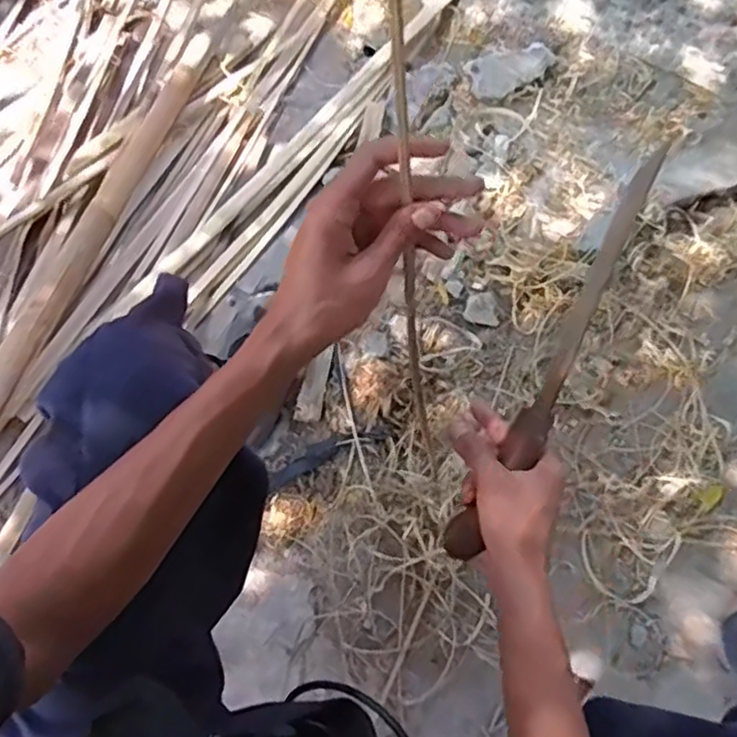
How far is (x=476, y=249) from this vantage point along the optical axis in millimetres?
1101

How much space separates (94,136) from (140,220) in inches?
7.65

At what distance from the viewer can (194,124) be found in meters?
1.28

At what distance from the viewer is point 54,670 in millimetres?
432

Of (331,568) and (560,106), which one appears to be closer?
(331,568)

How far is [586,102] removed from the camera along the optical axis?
3.759ft

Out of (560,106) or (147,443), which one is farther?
(560,106)

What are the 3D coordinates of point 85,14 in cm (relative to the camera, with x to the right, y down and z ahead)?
(-62.6, -78.2, 147.0)

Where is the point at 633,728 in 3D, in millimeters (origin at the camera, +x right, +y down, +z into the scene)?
(202, 274, 505)

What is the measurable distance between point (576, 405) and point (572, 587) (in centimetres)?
26.2

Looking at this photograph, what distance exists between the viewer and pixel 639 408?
0.99m

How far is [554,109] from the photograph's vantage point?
1.15m

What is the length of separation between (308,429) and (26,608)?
63.0cm

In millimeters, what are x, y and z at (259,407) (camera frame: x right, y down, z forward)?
(-73, 26, 442)

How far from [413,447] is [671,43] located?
0.82m

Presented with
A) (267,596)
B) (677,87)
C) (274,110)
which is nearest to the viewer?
(267,596)

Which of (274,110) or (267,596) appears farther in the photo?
(274,110)

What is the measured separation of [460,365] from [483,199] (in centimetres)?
30.2

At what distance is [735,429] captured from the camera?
980 millimetres

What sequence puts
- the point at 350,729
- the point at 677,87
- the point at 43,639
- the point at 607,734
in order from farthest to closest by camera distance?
1. the point at 677,87
2. the point at 607,734
3. the point at 350,729
4. the point at 43,639

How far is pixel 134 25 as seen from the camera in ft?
4.67

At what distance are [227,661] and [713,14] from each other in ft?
4.20

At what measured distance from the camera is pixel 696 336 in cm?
104.1
